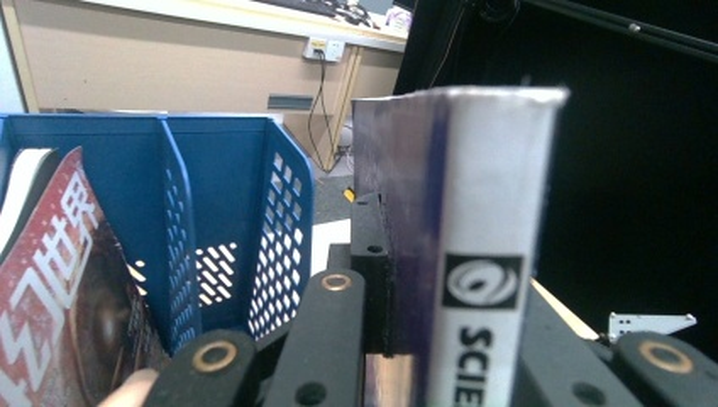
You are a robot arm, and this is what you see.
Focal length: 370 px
Prompt: What depth would a depth sensor at the camera report for the spot at [325, 82]? In centimetres, please. Answer in JSON.
Response: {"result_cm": 167.4}

Prompt: Which is farther out, the red cover located at [60, 280] or the spot at [205, 253]? Answer in JSON.
Response: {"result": "spot at [205, 253]"}

Prompt: What's the camera's distance to the spot at [339, 56]? In centimetres, please. Answer in JSON.
Response: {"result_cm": 160.9}

Prompt: Measure how far the red cover located at [60, 280] and the spot at [119, 89] are from each other. In centimetres, please. Answer in JSON.
Response: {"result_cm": 134.1}

Prompt: how far away is the spot at [205, 253] from the spot at [659, 46]
In centimetres, please. Answer in JSON.
Response: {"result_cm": 132.1}

